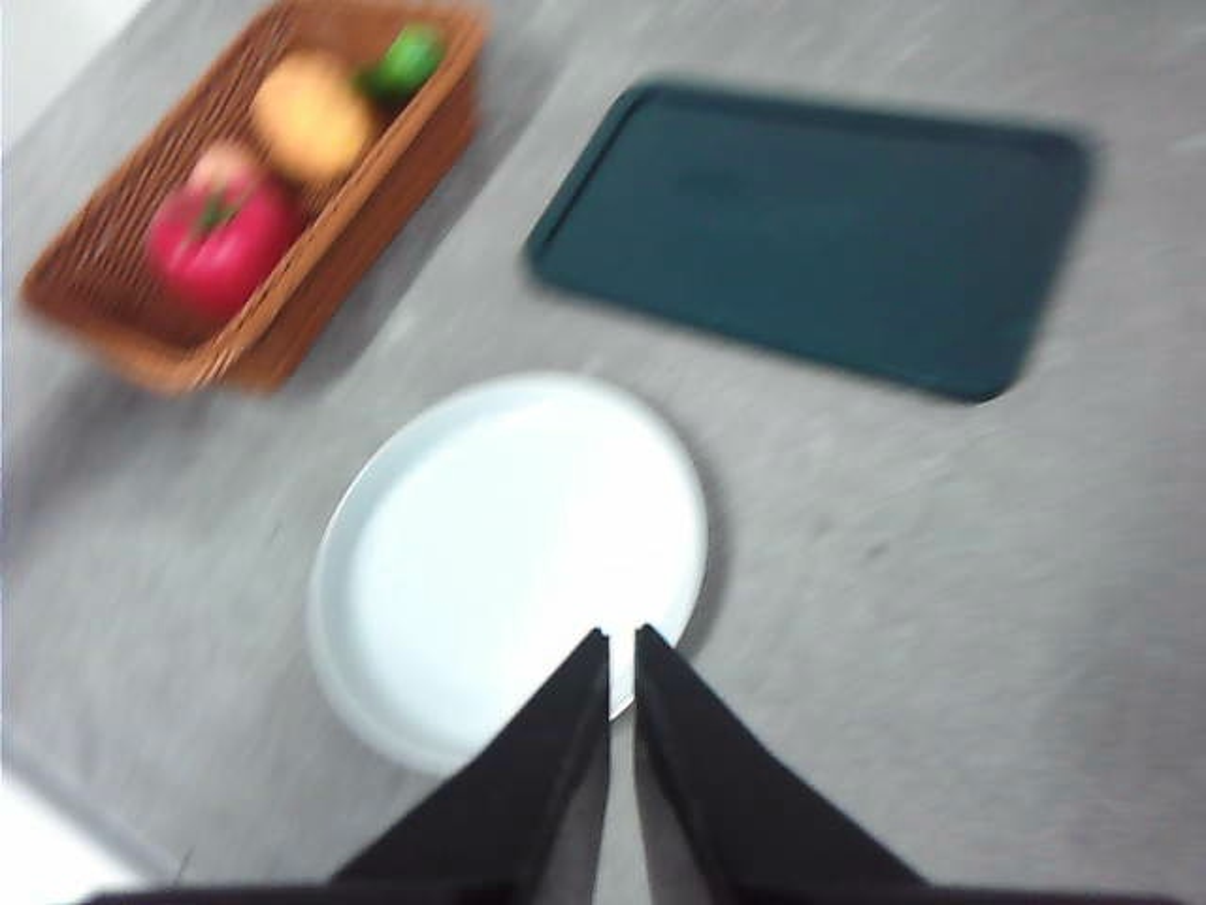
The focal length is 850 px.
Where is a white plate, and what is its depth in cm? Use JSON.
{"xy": [530, 517], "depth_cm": 40.4}
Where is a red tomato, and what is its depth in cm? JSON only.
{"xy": [215, 240], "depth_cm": 48.1}
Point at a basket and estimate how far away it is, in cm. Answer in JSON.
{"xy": [89, 281], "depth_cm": 53.0}
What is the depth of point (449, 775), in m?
0.360
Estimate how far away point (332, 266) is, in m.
0.487
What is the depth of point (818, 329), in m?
0.407
